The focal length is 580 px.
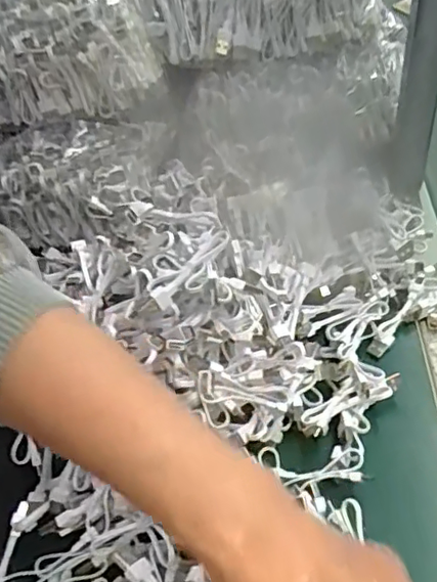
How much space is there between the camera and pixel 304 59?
583 millimetres

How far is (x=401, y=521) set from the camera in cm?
35.8

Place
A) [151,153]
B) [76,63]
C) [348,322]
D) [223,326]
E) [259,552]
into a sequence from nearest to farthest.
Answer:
1. [259,552]
2. [223,326]
3. [348,322]
4. [76,63]
5. [151,153]

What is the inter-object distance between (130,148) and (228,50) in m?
0.138

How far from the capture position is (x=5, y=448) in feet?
1.266

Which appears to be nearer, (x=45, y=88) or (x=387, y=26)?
(x=45, y=88)

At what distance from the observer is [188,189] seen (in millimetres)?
444

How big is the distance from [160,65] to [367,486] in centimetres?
41.7

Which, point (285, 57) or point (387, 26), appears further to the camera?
point (387, 26)

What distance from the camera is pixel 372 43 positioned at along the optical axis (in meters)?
0.566

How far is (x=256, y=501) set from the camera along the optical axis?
0.760 feet

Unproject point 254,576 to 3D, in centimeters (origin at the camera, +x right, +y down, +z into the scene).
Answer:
(1.4, 10.9, 21.5)

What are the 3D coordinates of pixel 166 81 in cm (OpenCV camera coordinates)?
(-4.8, -19.8, 56.9)

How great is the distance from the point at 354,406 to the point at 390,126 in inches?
12.33

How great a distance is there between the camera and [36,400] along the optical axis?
262 mm

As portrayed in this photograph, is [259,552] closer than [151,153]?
Yes

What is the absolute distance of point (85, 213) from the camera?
52.5 cm

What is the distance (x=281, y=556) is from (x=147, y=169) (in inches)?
16.06

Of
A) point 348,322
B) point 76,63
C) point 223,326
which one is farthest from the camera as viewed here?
point 76,63

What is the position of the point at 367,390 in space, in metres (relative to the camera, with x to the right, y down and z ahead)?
(0.105, 0.070, 0.394)

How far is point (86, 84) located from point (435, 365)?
1.229 feet

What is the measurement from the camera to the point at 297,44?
1.876 feet

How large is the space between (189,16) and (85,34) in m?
0.104
